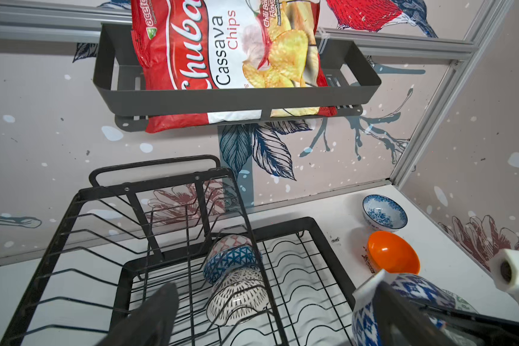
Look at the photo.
Measured from the camera, the dish rack at (160, 255) is 39.8 cm away.
The lateral correction needed for the dish rack at (160, 255) is to the left.
